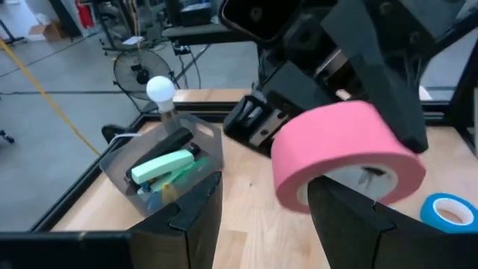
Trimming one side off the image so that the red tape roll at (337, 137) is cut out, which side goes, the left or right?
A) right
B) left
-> A
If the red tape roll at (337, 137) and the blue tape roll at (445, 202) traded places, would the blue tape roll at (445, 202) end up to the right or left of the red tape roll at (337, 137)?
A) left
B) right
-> A
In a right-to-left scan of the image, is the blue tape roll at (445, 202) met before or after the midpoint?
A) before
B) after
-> A
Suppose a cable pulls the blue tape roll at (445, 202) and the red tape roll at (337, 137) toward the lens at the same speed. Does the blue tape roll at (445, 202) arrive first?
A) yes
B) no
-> B
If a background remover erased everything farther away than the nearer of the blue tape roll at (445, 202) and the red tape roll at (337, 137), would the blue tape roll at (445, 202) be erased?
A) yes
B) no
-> A
